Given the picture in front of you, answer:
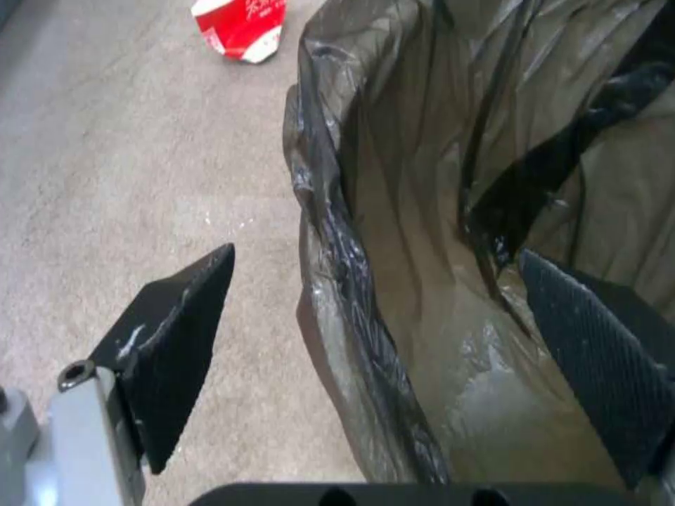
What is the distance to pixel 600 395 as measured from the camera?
87 mm

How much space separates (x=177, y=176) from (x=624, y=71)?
1.418 ft

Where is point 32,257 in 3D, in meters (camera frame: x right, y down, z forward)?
(-0.345, 0.000, 0.382)

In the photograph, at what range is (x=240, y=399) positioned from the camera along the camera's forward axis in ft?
1.066

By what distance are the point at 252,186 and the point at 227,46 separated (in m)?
0.170

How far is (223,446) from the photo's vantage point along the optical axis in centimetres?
30.9

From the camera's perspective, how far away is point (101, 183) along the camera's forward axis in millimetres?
421

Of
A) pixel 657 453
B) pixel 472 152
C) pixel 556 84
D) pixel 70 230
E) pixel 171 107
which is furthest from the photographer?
pixel 171 107

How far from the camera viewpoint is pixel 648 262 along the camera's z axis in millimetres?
233

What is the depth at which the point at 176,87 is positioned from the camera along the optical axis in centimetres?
48.6

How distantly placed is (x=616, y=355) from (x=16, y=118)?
64.9 centimetres

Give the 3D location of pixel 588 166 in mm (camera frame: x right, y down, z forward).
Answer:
(178, -49, 247)

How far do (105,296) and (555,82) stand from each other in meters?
0.429

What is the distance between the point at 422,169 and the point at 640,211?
145 millimetres

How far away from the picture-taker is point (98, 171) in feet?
1.406

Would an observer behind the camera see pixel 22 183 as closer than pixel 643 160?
No

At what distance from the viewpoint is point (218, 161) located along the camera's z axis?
43.9 cm

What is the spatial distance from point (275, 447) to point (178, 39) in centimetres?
47.4

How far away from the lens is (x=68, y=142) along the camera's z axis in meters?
0.445

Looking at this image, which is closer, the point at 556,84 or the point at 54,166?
the point at 556,84

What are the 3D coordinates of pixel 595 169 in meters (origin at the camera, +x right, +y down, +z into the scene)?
(0.181, -0.047, 0.244)

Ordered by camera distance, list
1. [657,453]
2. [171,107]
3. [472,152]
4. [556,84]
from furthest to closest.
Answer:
[171,107] > [472,152] > [556,84] > [657,453]

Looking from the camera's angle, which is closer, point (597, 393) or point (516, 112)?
point (597, 393)
